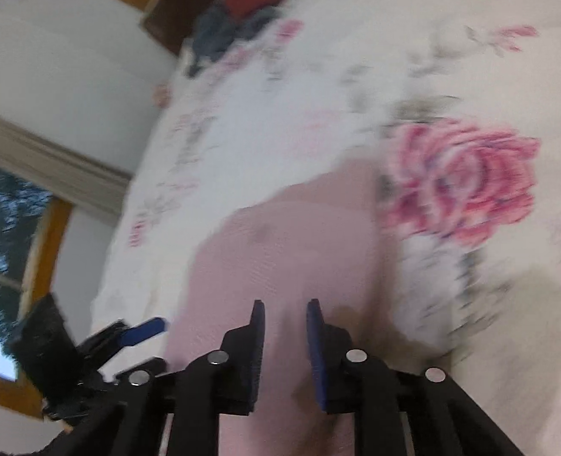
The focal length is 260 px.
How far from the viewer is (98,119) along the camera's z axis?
1376 millimetres

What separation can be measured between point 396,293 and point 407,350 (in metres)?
0.038

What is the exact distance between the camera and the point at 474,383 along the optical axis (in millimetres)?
92

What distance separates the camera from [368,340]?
0.150 metres

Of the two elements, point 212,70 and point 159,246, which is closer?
point 159,246

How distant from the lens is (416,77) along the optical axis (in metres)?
0.194

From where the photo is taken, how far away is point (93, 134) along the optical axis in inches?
52.60

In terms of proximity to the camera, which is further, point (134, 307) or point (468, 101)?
point (134, 307)

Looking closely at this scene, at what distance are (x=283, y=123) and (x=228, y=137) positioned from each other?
0.184m

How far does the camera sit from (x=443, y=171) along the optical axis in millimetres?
152

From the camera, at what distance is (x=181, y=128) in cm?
81.0

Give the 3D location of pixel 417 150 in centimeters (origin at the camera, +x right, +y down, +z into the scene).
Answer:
(10.4, -6.0, 17.4)

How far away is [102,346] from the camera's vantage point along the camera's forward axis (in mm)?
267

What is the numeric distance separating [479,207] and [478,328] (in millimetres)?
73

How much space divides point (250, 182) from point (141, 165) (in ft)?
3.103

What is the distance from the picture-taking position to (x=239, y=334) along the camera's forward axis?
0.322 feet

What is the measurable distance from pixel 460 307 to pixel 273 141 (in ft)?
1.044

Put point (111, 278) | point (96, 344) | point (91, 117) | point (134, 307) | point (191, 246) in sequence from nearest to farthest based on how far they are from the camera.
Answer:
point (96, 344) → point (191, 246) → point (134, 307) → point (111, 278) → point (91, 117)

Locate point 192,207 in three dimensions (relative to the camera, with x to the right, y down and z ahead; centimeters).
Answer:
(-17.9, -4.2, 50.8)

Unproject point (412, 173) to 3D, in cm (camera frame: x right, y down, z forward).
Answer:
(9.7, -4.1, 17.2)

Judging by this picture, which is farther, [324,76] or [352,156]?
[324,76]

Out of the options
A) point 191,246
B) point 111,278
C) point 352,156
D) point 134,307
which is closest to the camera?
point 352,156

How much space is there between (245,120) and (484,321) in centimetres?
48.9
